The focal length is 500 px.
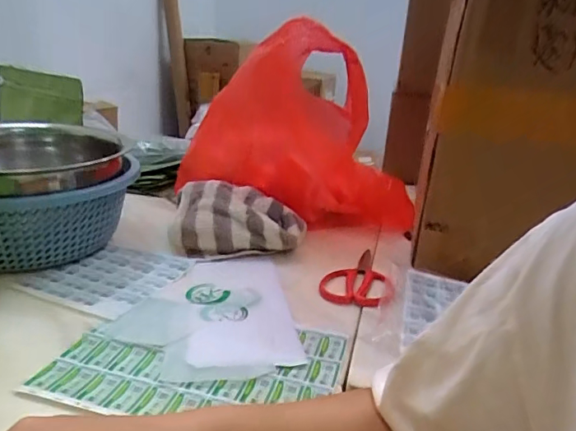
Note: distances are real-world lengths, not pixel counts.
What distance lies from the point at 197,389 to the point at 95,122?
1303 mm

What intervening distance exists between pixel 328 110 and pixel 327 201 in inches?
6.31

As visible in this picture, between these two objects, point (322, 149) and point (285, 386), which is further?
point (322, 149)

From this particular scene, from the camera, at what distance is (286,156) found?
857 mm

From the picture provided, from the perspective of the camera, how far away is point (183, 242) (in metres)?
0.71

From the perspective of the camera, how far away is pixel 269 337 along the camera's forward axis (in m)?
0.54

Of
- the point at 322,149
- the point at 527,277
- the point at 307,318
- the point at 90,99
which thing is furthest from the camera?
the point at 90,99

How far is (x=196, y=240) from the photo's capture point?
71.2 cm

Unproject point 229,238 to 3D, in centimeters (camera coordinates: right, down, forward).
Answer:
(-8.5, 3.3, 72.0)

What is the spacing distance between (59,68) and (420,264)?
5.170 ft

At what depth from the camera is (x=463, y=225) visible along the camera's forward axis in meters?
0.67

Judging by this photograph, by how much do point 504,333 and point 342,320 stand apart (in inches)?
13.51

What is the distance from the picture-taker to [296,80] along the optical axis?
0.77 meters

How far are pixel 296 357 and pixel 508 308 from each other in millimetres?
283

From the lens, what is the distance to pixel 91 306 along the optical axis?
578 mm

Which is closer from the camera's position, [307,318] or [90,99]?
[307,318]

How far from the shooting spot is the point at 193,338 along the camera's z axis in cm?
52.0

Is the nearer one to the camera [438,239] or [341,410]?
[341,410]

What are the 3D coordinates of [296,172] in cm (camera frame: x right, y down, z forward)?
(1.5, -7.4, 85.2)

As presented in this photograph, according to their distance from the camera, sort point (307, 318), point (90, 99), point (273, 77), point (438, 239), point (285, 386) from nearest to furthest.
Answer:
point (285, 386)
point (307, 318)
point (438, 239)
point (273, 77)
point (90, 99)

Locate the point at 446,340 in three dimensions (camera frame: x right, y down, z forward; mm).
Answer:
(99, 78, 310)

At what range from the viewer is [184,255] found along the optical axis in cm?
71.4

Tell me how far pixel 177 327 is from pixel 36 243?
22.5 cm
